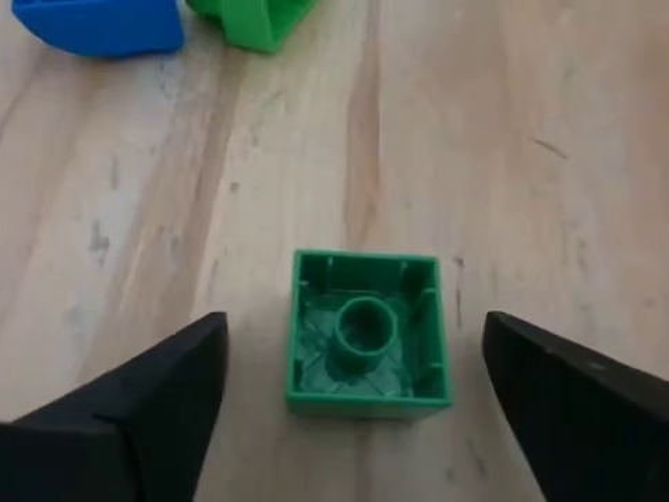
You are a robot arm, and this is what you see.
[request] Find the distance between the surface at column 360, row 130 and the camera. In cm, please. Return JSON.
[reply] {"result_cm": 14.5}
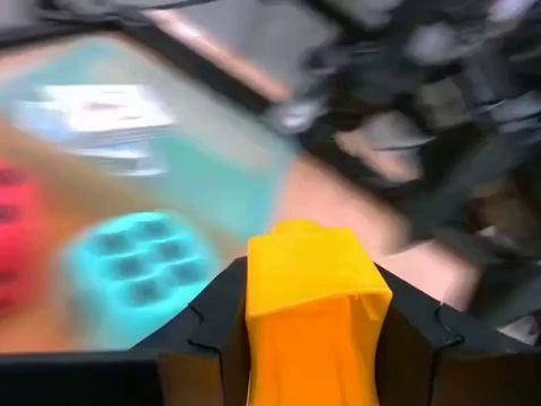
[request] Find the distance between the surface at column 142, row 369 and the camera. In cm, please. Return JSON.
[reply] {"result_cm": 3.5}
